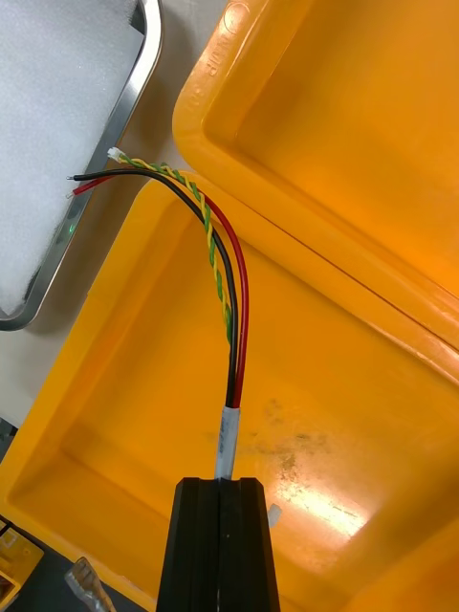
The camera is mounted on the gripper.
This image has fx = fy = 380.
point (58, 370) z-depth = 24.2 centimeters
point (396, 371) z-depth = 26.7 centimeters
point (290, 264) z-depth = 19.2 centimeters
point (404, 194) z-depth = 23.1 centimeters
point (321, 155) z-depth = 23.3 centimeters
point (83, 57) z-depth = 23.8 centimeters
